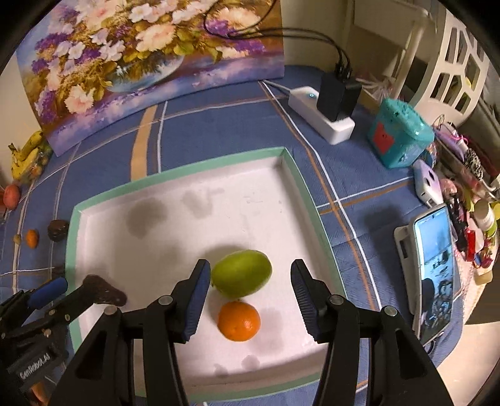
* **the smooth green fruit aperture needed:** 5 cm.
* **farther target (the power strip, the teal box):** The power strip.
